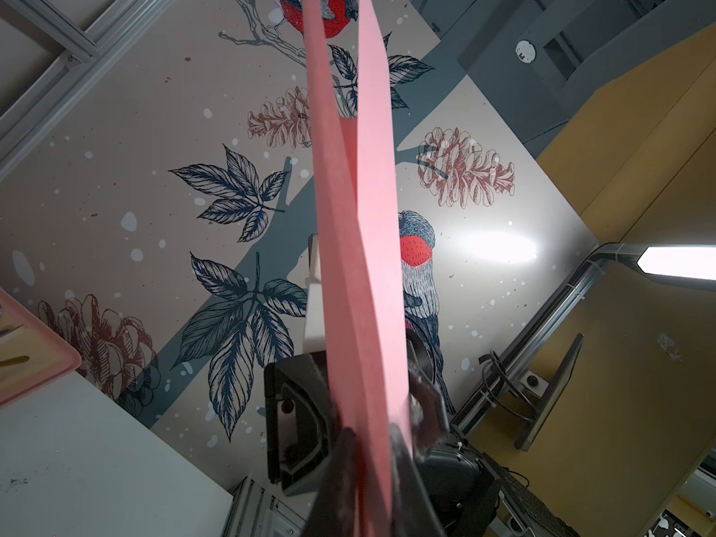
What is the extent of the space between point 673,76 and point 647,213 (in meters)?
0.617

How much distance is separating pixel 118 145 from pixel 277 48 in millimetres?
354

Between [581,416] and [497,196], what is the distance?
2.049ft

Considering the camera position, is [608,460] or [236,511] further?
[608,460]

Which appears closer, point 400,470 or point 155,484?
point 400,470

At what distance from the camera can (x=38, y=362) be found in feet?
1.709

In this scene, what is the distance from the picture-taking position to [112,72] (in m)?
0.584

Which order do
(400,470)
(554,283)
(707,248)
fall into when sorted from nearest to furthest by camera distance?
(400,470), (707,248), (554,283)

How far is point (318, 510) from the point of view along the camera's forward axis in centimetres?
6.6

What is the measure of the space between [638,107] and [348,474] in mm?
1561

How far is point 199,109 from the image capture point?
0.607 m

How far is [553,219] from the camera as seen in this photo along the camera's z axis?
2.337 ft

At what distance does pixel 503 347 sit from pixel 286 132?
0.669 m

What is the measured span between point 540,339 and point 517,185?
33.8 centimetres

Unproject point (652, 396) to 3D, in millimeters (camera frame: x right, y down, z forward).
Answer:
(834, 340, 843)

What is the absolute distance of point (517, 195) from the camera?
698 millimetres

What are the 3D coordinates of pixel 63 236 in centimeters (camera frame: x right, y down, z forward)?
(-56.0, -5.8, 60.1)

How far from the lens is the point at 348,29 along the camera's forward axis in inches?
24.54

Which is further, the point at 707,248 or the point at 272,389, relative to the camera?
the point at 707,248

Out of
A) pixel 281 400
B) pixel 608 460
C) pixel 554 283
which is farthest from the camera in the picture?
pixel 608 460

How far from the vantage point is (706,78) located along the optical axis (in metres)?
0.876

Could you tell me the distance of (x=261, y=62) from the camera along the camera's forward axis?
2.005 feet

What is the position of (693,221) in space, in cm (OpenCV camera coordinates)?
(94.2, -12.2, 82.4)
